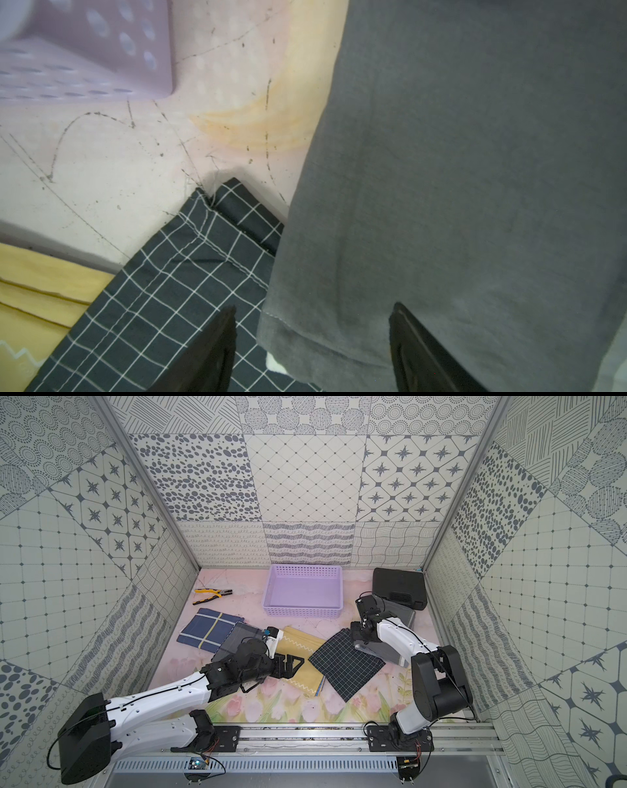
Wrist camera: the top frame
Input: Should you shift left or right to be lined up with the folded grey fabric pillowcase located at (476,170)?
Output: Pretty sure it's right.
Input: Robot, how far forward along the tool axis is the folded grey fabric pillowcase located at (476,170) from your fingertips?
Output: Approximately 56 millimetres.
